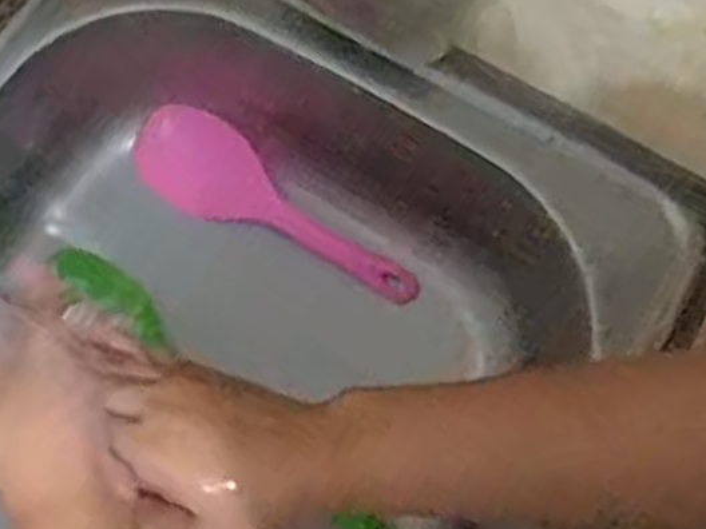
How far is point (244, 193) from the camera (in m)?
0.648
